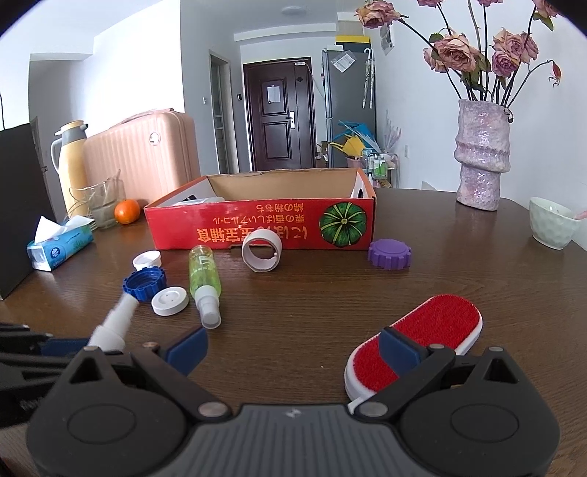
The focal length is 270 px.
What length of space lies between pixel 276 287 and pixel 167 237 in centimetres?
20.5

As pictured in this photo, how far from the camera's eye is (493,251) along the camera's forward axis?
329 mm

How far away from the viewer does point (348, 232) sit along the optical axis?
1.103 feet

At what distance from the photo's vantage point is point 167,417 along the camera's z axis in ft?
0.161

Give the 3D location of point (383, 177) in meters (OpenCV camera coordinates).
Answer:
(0.670, -0.661, 1.895)

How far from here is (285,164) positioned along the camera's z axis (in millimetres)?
4670

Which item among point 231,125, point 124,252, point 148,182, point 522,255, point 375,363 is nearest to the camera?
point 375,363

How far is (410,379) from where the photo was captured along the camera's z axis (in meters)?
0.068

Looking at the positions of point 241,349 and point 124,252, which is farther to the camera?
point 124,252

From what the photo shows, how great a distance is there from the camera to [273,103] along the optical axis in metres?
4.129

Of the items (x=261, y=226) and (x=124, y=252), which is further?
(x=124, y=252)

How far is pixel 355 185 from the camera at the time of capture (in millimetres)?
500

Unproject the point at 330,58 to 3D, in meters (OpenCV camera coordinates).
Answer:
(0.396, -2.255, 2.325)

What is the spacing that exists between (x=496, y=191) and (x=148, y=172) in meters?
0.794

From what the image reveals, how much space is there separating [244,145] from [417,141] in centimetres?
347.5

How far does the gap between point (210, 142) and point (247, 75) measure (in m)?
1.941

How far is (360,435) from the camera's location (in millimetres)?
47

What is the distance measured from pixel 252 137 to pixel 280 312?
4.876 metres

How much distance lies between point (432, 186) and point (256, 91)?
4.042 meters

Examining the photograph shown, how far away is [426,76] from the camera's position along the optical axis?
1.101 metres

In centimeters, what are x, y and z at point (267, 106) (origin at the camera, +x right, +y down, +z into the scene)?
(-47.1, -276.3, 416.8)

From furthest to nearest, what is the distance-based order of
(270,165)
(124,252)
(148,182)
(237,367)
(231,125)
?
(270,165) > (231,125) > (148,182) > (124,252) > (237,367)

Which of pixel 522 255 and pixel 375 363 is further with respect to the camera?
pixel 522 255
